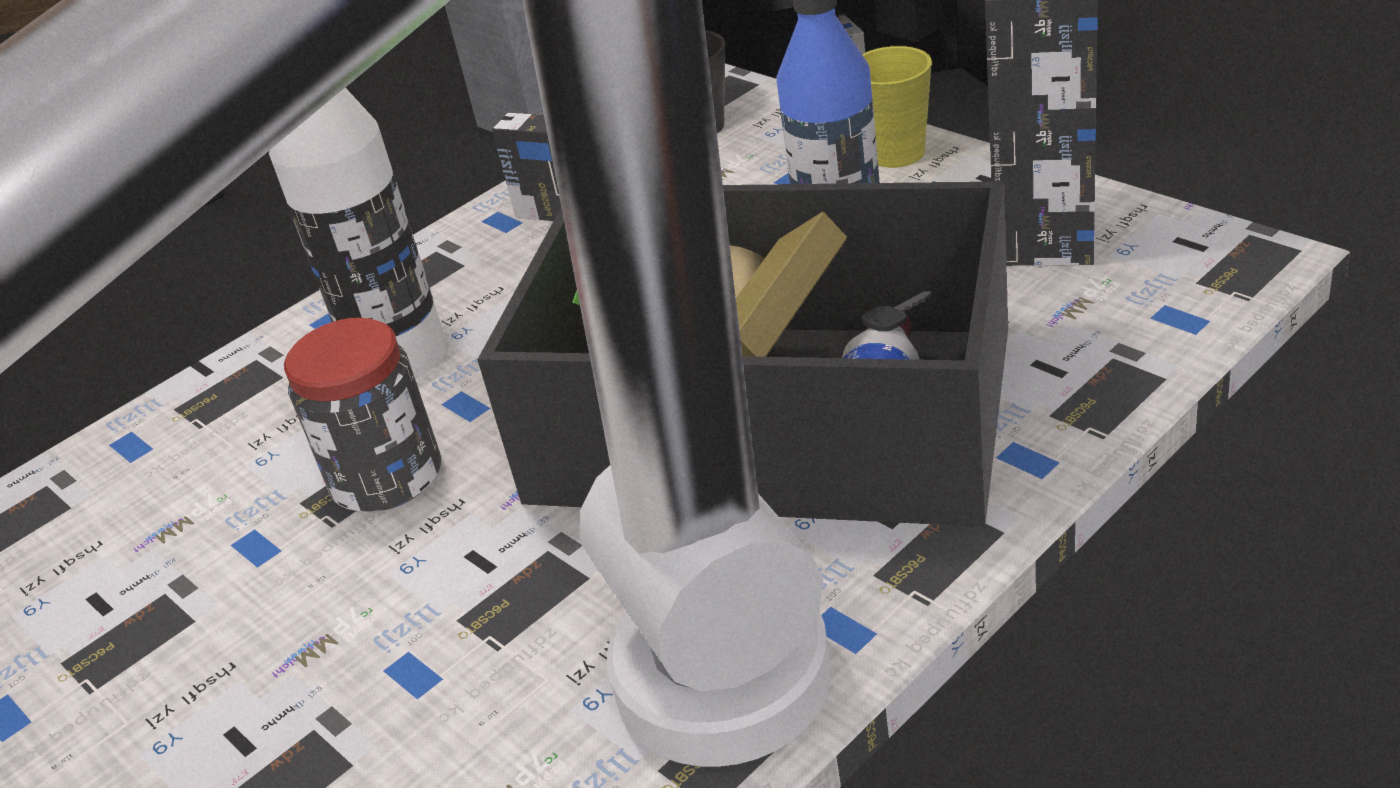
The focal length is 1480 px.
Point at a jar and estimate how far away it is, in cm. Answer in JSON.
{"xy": [362, 414], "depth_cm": 93.4}
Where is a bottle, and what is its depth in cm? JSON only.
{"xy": [358, 226], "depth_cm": 102.1}
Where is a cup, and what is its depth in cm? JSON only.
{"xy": [899, 103], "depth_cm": 119.3}
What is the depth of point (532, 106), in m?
2.777
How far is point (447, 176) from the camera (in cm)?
280.2
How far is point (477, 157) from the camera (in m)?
2.844
